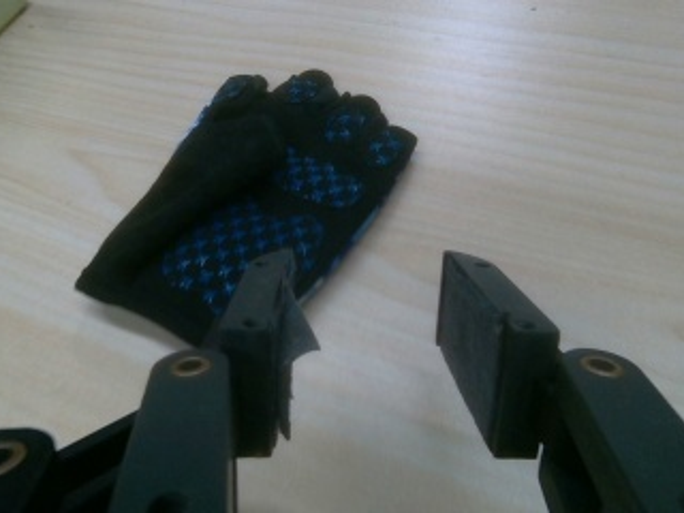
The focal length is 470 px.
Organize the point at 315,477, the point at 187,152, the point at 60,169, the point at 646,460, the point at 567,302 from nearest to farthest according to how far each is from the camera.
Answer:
the point at 646,460 < the point at 315,477 < the point at 567,302 < the point at 187,152 < the point at 60,169

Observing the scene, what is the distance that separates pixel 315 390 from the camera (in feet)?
0.46

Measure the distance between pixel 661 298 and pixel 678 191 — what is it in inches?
1.78

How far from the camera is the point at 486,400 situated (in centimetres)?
7.8

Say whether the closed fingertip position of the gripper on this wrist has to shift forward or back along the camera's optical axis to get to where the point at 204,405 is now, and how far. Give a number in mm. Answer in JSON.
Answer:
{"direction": "back", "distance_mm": 52}

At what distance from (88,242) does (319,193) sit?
0.09 m

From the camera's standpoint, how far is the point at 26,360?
6.00 inches

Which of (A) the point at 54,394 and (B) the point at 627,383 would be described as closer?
(B) the point at 627,383

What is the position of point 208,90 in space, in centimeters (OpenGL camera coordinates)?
(-6.3, 7.8, -21.4)

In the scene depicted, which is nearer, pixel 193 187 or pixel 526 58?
pixel 193 187

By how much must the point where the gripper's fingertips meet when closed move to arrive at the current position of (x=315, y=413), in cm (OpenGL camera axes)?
(-1.2, -4.0, -2.5)

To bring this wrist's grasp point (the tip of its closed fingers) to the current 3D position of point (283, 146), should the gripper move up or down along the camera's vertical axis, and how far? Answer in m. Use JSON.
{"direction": "up", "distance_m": 0.048}

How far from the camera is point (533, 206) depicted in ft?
0.56

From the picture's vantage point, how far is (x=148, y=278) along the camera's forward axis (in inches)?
6.06

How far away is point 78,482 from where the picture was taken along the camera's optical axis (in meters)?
0.06

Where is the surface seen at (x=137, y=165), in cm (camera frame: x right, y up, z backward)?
(-8.7, 3.9, -19.3)

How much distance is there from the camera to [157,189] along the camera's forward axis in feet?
0.55

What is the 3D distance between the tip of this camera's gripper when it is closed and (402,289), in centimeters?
4.6

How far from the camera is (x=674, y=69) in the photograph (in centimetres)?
19.8

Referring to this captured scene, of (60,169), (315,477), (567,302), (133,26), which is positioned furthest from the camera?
(133,26)

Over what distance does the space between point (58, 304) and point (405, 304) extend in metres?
0.12

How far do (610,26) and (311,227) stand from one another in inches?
6.76

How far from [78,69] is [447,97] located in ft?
0.60

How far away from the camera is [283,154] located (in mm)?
175

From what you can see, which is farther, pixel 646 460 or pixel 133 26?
pixel 133 26

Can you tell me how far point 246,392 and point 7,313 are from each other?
5.42 inches

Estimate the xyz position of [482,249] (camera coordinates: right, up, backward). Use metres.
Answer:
(0.048, 0.003, -0.162)
